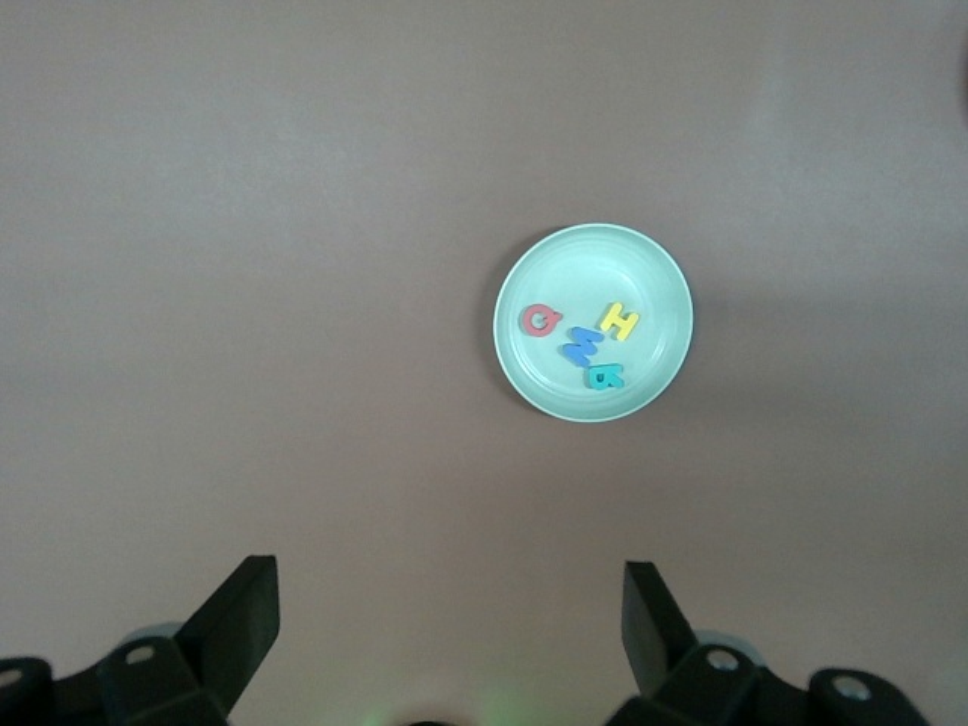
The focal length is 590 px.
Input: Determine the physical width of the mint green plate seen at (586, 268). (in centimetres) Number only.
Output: 19.9
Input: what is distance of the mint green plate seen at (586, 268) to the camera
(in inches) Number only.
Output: 23.2
